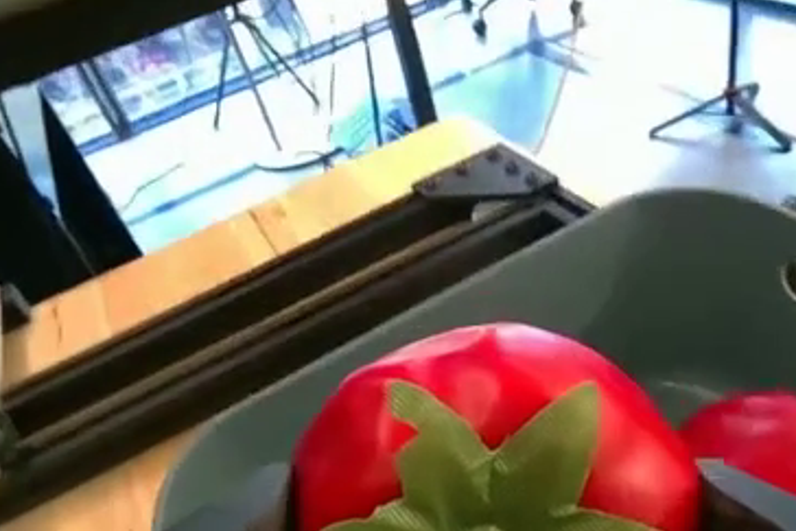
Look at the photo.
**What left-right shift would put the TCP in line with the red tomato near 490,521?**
left: 0.4 centimetres

